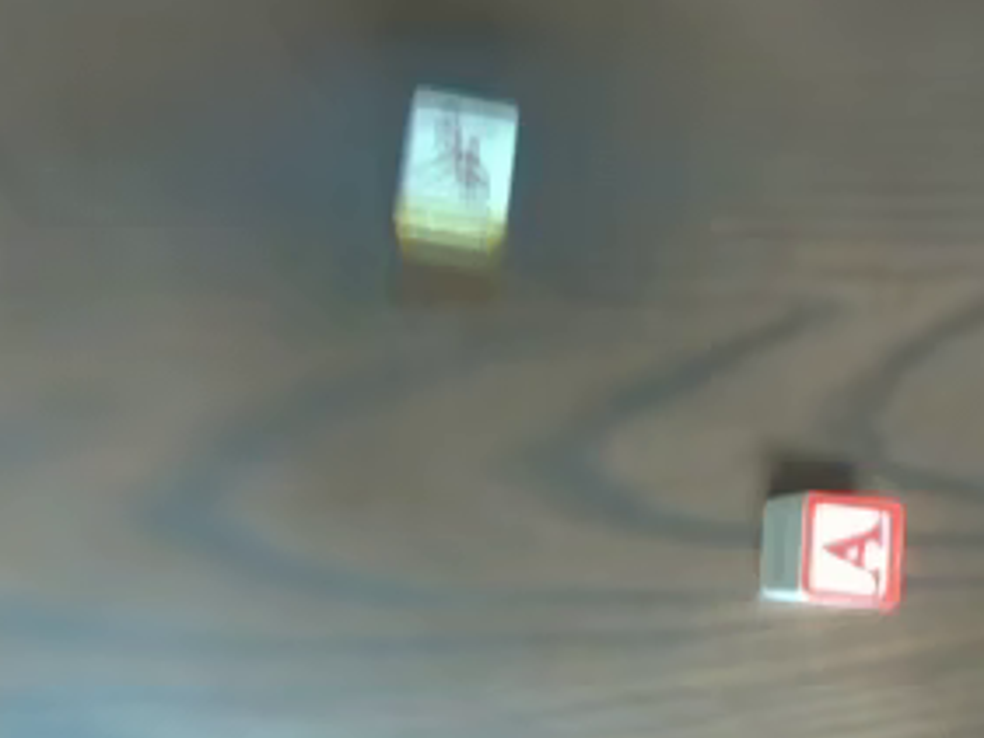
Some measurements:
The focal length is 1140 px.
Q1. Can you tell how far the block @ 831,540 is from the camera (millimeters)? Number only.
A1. 318

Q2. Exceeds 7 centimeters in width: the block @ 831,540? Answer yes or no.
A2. No.

